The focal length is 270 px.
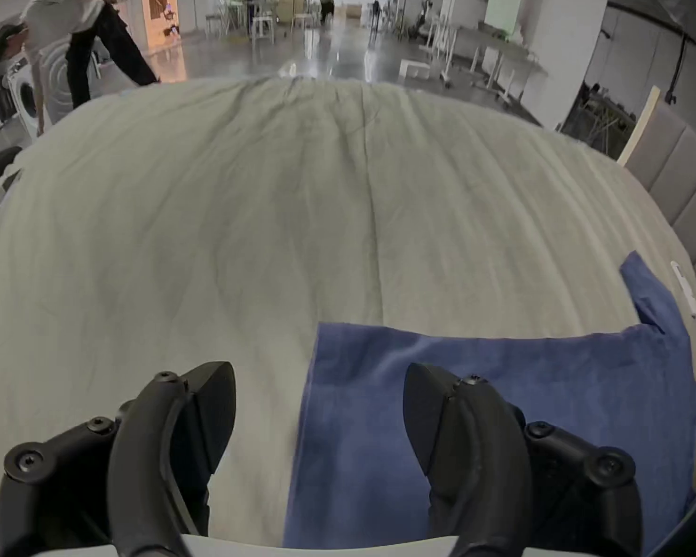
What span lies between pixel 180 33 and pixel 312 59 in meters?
4.53

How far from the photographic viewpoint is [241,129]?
0.32 m

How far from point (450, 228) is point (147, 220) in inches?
11.86

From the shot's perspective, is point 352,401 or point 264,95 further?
point 264,95

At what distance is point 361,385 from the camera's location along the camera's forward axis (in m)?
0.16

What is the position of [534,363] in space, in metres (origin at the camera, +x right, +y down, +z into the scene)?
(0.153, 0.073, 0.181)

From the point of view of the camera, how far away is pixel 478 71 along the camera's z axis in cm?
307.0

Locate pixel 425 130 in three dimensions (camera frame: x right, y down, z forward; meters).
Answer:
(0.132, -0.236, 0.381)

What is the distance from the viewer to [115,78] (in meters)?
2.18

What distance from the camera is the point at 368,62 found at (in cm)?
252.0

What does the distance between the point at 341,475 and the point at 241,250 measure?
6.98 inches

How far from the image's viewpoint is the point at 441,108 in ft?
1.52

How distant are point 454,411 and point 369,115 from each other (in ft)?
1.45

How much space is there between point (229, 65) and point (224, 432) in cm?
354.0

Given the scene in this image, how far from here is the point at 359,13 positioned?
4.04m

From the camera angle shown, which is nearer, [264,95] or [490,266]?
[490,266]

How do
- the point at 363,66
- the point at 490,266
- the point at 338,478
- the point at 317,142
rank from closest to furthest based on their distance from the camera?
the point at 338,478 → the point at 490,266 → the point at 317,142 → the point at 363,66

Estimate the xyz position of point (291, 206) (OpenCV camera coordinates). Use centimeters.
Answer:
(-5.2, -6.7, 24.0)

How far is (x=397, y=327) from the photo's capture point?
0.19 m

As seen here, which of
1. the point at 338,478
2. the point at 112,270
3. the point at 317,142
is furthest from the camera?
the point at 317,142

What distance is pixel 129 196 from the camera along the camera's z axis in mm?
223

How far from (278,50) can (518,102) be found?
10.555 ft

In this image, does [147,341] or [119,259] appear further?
[119,259]
